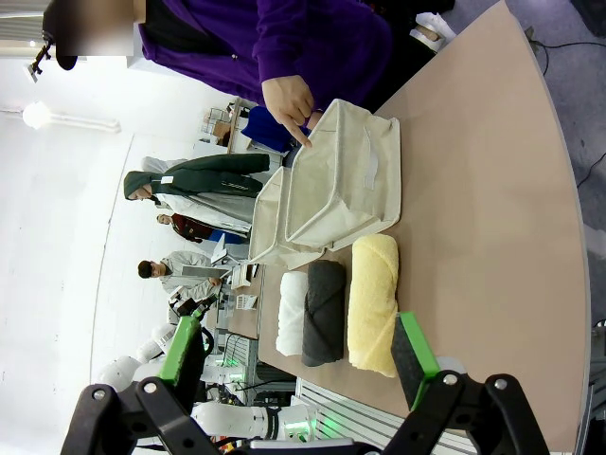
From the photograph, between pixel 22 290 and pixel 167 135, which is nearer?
pixel 22 290

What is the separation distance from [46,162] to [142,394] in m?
6.812

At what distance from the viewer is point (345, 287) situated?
2.360 feet

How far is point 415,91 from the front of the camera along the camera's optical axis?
588 millimetres

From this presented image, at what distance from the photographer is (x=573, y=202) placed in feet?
0.913

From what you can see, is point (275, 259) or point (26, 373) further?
point (26, 373)

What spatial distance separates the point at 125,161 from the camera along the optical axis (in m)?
5.728

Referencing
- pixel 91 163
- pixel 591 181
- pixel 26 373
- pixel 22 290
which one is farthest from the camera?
pixel 91 163

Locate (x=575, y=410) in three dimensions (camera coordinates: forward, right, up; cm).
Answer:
(22.3, 26.2, -17.1)

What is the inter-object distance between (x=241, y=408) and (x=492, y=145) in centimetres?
102.3

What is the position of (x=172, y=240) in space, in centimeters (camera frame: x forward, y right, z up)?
(562.1, -225.9, -10.0)

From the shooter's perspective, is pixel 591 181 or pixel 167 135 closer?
pixel 591 181

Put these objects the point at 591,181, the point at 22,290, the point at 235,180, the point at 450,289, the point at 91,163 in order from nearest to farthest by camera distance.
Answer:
the point at 450,289 → the point at 591,181 → the point at 235,180 → the point at 22,290 → the point at 91,163

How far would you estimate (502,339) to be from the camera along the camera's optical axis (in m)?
0.338

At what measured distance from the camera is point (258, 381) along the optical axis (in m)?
2.033

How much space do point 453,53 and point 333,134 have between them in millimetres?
305

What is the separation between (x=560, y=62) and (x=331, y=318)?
4.462 feet

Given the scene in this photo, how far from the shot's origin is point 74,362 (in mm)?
4128

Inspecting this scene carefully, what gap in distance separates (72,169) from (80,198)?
0.621 m

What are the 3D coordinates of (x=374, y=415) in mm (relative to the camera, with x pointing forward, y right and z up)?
(754, 173, -445)

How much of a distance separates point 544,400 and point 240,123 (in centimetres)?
467.3

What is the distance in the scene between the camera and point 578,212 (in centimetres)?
27.3

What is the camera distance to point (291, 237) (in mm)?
736
